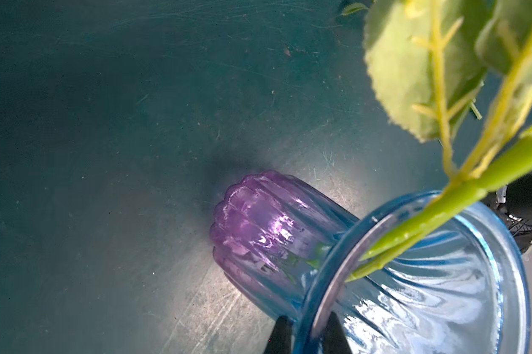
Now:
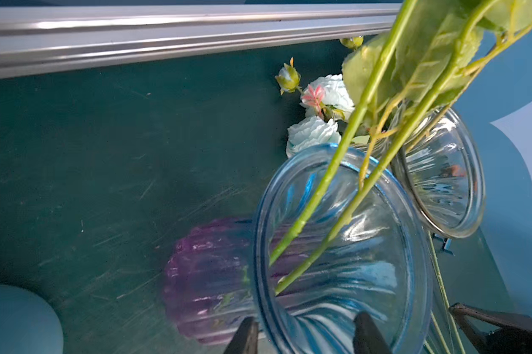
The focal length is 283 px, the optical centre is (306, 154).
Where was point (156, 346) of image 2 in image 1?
out of view
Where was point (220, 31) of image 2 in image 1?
out of view
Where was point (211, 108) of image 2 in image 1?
out of view
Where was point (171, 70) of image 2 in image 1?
out of view
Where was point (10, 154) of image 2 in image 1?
out of view
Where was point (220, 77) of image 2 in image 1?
out of view
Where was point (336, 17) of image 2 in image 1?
out of view
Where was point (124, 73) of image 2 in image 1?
out of view
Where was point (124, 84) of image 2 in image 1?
out of view
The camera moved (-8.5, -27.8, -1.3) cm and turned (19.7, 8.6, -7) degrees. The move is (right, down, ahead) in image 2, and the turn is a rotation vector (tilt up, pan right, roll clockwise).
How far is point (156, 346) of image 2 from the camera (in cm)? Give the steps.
Match in image 1: out of view, so can't triangulate
Depth by eye ≈ 25.5 cm
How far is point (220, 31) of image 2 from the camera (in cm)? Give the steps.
Match in image 1: out of view, so can't triangulate
Depth by eye ≈ 28.4 cm
